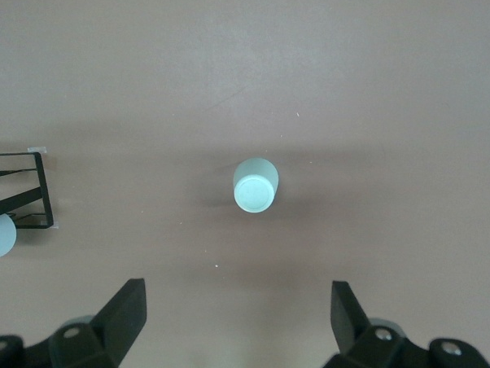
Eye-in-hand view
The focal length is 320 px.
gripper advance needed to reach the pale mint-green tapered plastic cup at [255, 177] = 27.7 centimetres.
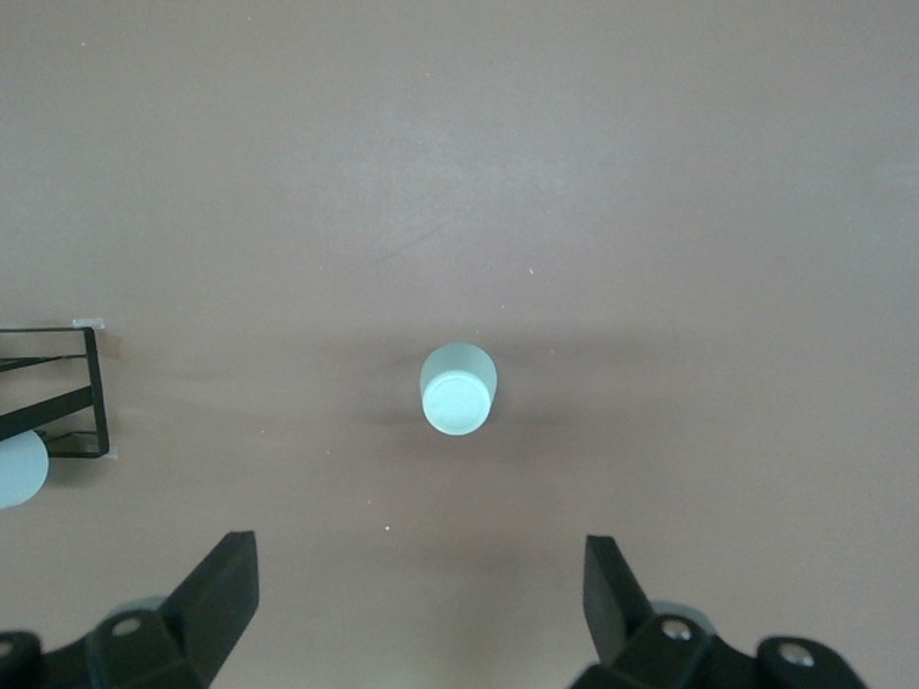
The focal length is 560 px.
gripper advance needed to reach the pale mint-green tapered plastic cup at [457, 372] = 29.5 centimetres.
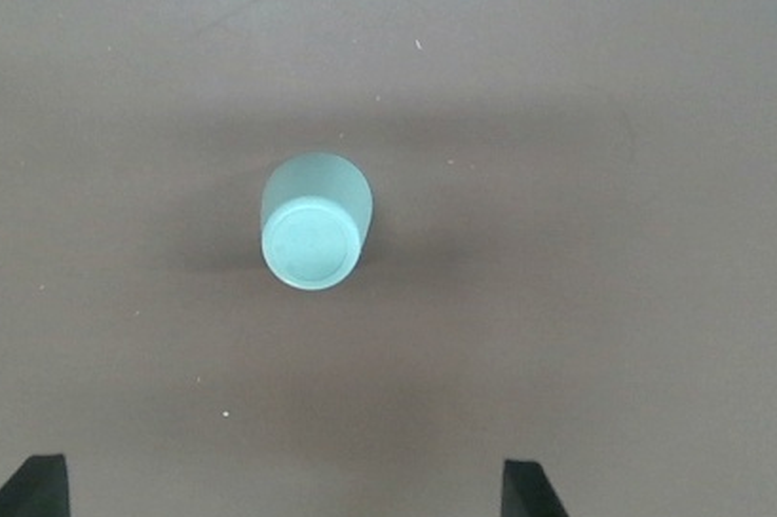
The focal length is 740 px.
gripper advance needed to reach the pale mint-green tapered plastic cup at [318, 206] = 25.2 centimetres.
